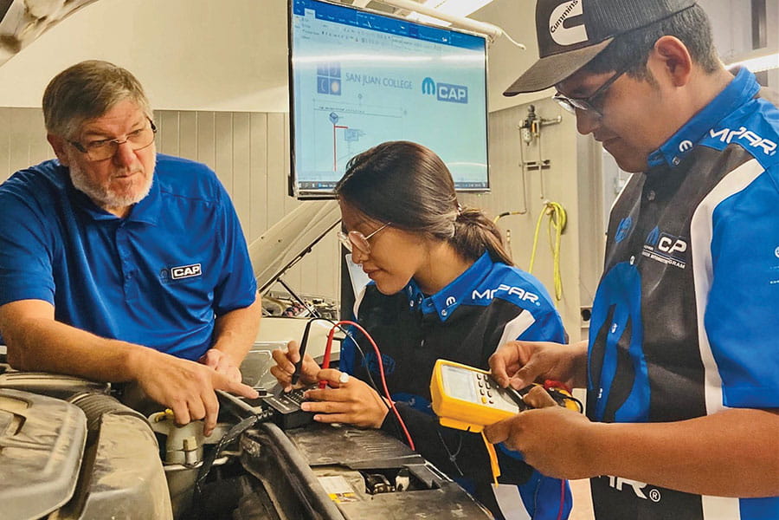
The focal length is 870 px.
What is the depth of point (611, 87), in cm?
96.4
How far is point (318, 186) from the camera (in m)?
1.528
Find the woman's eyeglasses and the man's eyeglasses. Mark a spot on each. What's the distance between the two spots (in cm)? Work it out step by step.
Woman's eyeglasses: at (358, 240), depth ≈ 133.1 cm
Man's eyeglasses: at (113, 144), depth ≈ 137.2 cm
Offset across the image ≈ 41.8 cm
Depth offset = 137.2 - 133.1 = 4.1 cm
Distance = √(offset across the image² + depth offset²) = √(41.8² + 4.1²) = 42.0 cm
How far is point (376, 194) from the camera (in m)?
1.317
